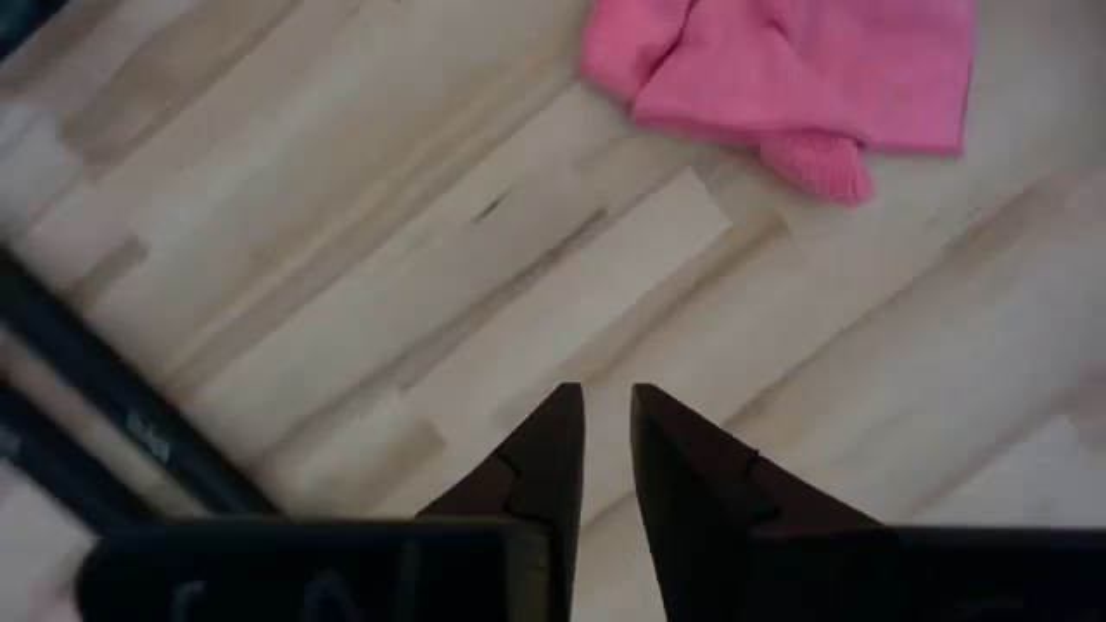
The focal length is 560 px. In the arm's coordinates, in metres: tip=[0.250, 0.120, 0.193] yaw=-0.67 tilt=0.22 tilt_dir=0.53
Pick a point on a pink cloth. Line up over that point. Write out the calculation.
Pink cloth: pixel (804, 78)
Going straight down, the gripper lands at: (546, 297)
Offset right in the image ~ 0.124 m
Offset up in the image ~ 0.110 m
Image right, in the arm's axes = (cos(yaw), sin(yaw)) = (cos(-0.67), sin(-0.67)) = (0.784, -0.621)
Image up, in the arm's axes = (-sin(yaw), cos(yaw)) = (0.621, 0.784)
Move = offset right * image right + offset up * image up = 0.124 * (0.784, -0.621) + 0.110 * (0.621, 0.784) = (0.166, 0.009) m
New position = tip + move = (0.250, 0.120) + (0.166, 0.009) = (0.416, 0.129) m
Length of the move = sqrt(0.166**2 + 0.009**2) = 0.166 m
Lined up before moving (within 0.02 m)? 0.166 >= 0.02, so no
